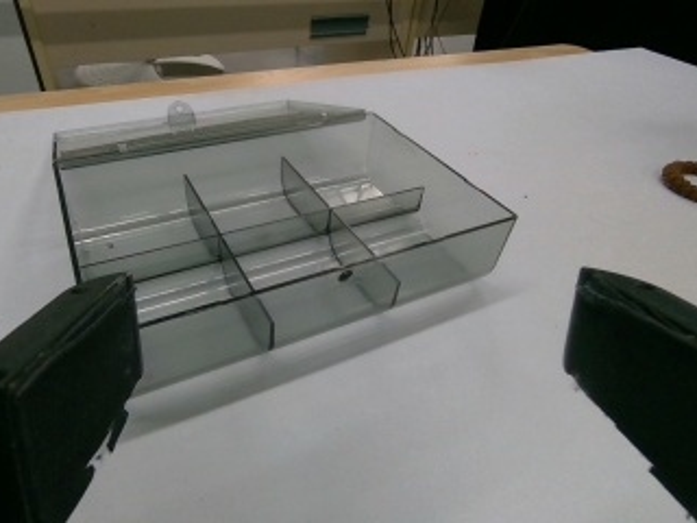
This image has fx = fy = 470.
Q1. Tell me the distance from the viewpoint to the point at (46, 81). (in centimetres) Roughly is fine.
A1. Around 115 centimeters

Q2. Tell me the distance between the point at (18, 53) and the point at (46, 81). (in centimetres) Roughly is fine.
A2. Around 9 centimeters

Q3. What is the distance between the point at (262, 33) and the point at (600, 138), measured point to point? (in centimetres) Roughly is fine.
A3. Around 119 centimeters

